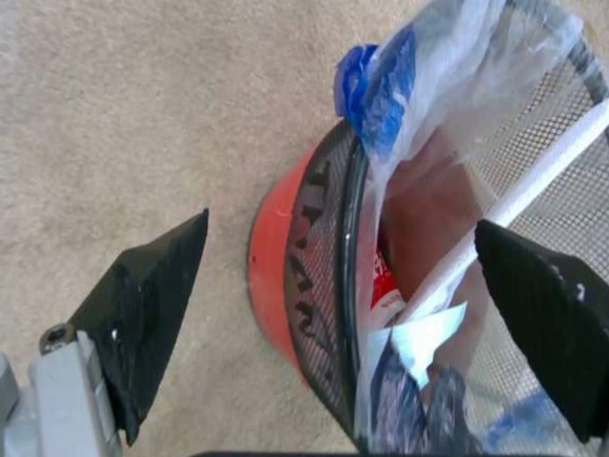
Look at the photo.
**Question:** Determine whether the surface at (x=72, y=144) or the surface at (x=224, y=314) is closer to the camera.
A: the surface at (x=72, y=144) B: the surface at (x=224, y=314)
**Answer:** A

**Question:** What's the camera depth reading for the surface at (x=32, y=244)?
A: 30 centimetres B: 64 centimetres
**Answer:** A

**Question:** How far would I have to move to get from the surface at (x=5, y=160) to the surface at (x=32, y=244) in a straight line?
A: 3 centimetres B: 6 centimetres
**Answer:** B

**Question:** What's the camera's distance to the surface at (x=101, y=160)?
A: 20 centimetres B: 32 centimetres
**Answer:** B

